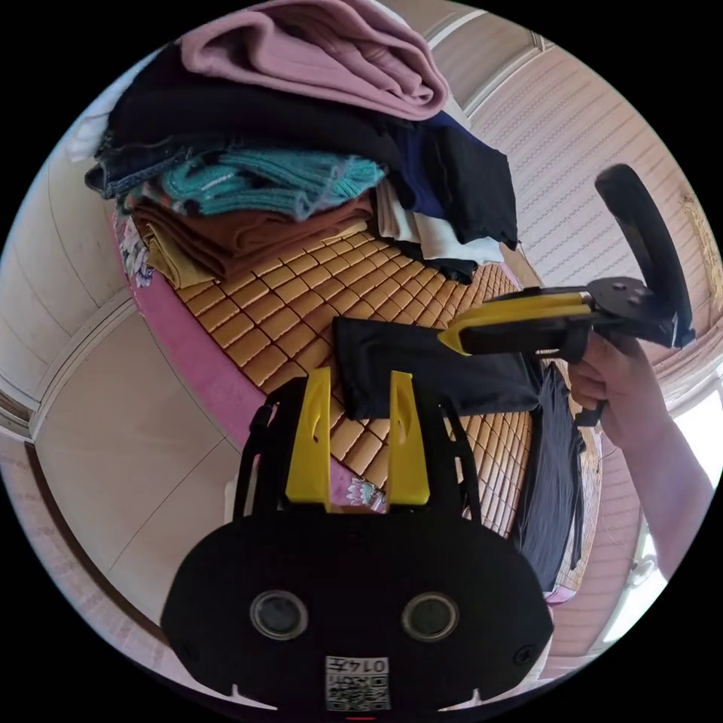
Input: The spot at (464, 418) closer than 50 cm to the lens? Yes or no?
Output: Yes
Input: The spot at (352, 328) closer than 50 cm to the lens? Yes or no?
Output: Yes
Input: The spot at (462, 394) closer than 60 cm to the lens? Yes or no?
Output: Yes
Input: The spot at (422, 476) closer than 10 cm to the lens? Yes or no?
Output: Yes
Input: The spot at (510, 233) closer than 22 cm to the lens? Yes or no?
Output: No
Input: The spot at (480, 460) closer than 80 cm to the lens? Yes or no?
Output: Yes
